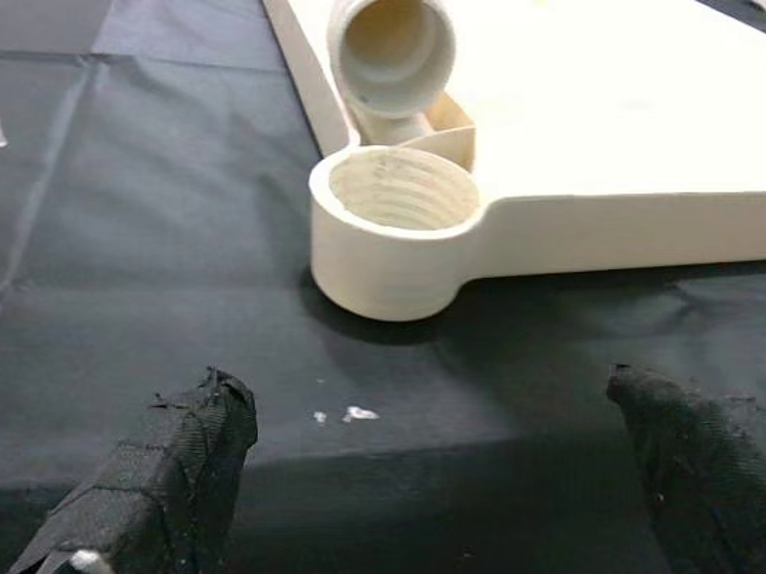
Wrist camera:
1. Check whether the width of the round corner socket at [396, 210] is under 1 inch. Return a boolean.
false
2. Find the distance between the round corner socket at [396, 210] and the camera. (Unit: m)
0.210 metres
